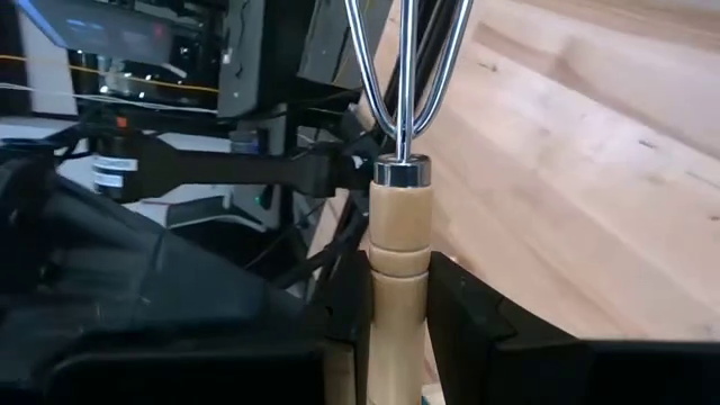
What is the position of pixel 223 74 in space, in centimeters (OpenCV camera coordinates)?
(-56.0, -49.8, 140.3)

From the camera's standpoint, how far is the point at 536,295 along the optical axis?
0.38 meters

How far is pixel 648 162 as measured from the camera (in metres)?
0.30

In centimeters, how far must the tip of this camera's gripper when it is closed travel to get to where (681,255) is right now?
28.6

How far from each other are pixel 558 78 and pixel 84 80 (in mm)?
3543

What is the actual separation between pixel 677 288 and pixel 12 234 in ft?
1.27

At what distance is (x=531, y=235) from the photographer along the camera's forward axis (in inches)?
15.39

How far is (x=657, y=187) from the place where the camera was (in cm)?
29.1

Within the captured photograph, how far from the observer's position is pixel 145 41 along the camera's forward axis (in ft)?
3.59

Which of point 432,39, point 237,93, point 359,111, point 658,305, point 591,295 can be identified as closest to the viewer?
point 658,305

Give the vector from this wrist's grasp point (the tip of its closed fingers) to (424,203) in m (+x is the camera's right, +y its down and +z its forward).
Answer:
(0.005, -0.018, -0.013)

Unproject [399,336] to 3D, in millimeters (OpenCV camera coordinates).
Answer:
(9, 38, 102)

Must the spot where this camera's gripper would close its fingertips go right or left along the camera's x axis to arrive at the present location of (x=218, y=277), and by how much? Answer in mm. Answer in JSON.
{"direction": "left", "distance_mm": 60}

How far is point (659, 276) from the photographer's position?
28.8 cm

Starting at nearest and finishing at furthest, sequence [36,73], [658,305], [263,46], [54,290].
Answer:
[54,290] → [658,305] → [263,46] → [36,73]

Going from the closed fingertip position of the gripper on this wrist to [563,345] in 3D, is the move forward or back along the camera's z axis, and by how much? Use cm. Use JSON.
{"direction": "back", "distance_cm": 6.8}

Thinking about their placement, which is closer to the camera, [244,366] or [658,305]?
[244,366]

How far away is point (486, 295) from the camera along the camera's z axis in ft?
0.25

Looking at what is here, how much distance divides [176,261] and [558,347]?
112mm

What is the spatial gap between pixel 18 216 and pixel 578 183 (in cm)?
39.1

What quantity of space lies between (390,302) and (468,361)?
35 millimetres

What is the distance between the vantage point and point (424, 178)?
0.312 feet

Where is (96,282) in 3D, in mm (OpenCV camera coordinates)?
(-84, 25, 111)

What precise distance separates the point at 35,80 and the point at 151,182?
138.70 inches

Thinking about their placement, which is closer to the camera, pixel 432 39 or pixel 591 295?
pixel 591 295

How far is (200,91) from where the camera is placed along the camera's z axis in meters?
3.02

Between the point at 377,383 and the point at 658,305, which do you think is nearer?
the point at 377,383
